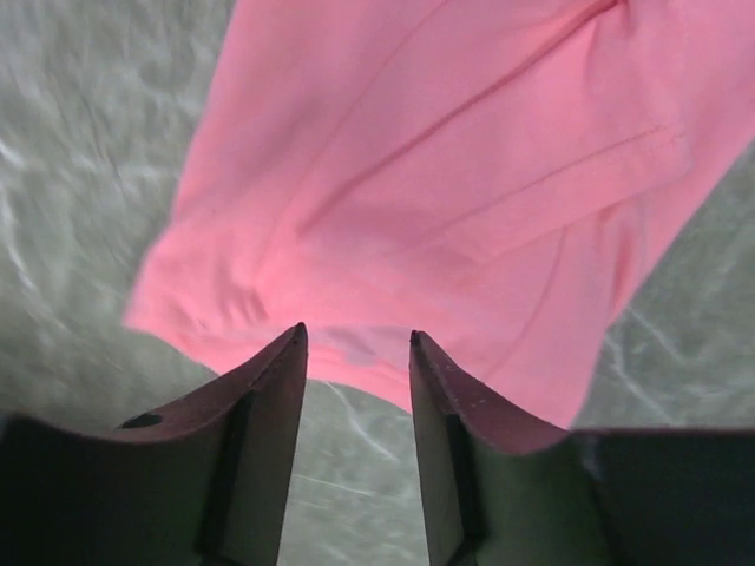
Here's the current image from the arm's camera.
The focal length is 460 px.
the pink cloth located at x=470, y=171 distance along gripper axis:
3.8 in
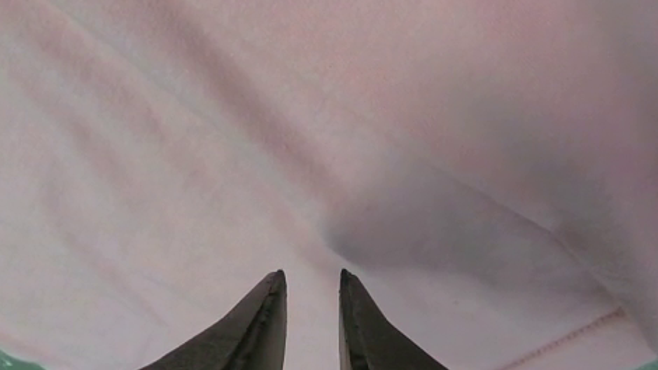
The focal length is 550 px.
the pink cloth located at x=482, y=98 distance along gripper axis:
0.6 in
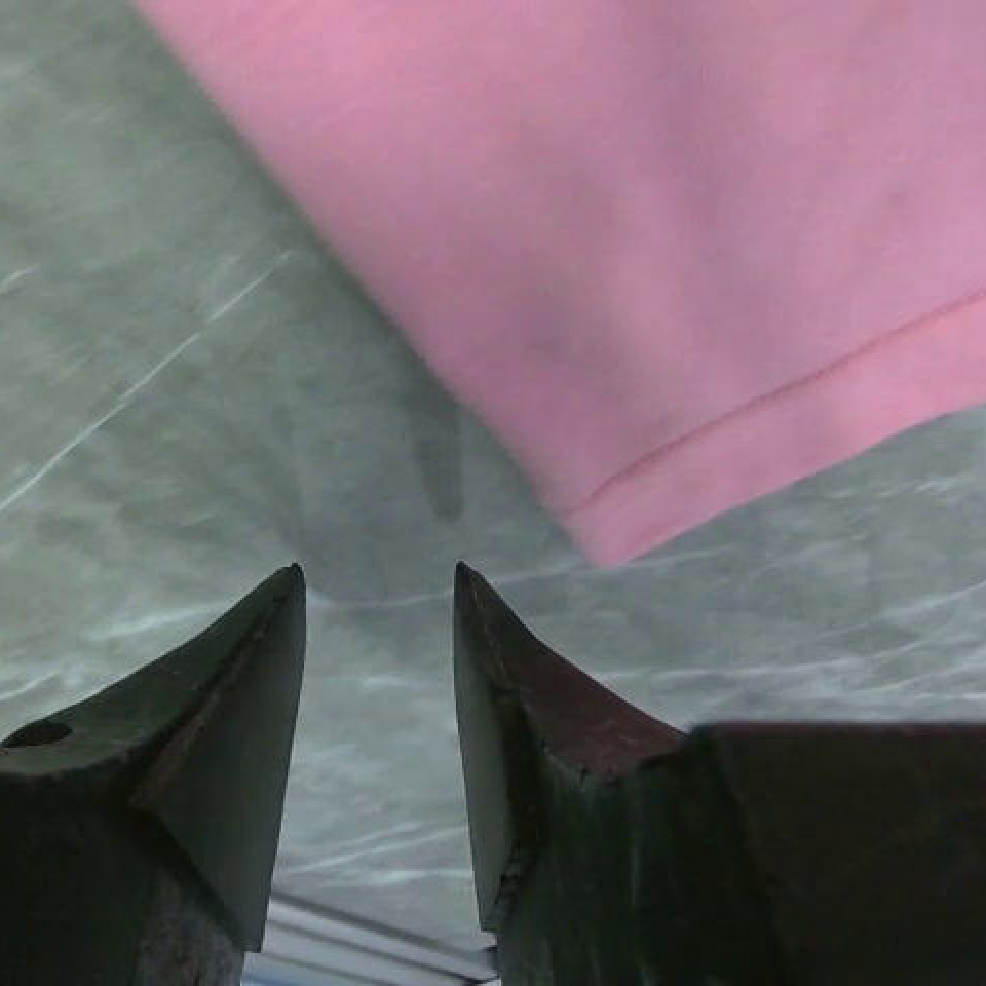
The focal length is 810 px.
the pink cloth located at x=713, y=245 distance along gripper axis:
0.7 in
